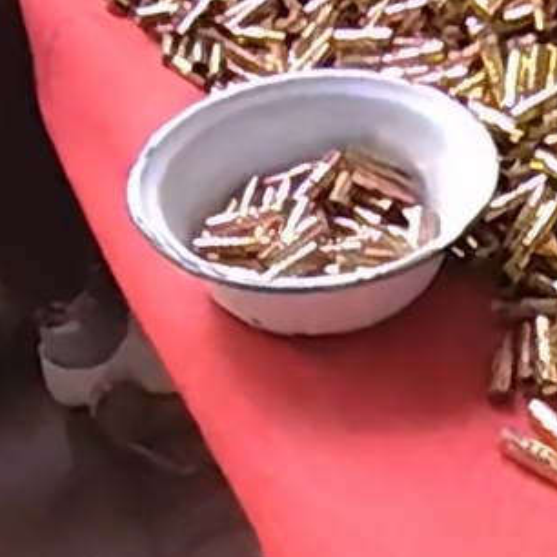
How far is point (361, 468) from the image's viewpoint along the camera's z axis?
493 mm

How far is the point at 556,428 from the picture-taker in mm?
489

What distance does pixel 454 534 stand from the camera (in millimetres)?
456

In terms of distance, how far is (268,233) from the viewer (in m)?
0.596

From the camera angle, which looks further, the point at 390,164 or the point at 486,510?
the point at 390,164

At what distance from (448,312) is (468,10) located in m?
0.214

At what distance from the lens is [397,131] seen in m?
0.613

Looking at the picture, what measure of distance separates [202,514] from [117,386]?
15.7 cm

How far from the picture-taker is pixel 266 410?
21.03 inches

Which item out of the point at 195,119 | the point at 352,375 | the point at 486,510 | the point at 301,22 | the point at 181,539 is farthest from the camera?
the point at 181,539

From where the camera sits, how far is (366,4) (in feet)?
2.441

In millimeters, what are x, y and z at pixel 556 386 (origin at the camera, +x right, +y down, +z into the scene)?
(125, 49, 504)

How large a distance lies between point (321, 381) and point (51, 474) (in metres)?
0.714

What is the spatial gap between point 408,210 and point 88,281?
53.8 cm

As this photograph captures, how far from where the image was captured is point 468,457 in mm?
488

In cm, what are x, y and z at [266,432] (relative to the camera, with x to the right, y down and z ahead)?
(-0.5, 7.2, 52.6)

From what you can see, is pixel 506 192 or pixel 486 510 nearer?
pixel 486 510

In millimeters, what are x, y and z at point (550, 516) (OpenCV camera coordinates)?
(112, 97, 459)

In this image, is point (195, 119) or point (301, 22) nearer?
point (195, 119)

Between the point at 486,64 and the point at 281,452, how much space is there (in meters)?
0.272

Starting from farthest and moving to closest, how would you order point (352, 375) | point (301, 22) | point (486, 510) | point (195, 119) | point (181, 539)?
point (181, 539) → point (301, 22) → point (195, 119) → point (352, 375) → point (486, 510)

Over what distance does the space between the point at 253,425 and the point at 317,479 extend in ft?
0.173

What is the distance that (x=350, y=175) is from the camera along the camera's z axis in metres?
0.613
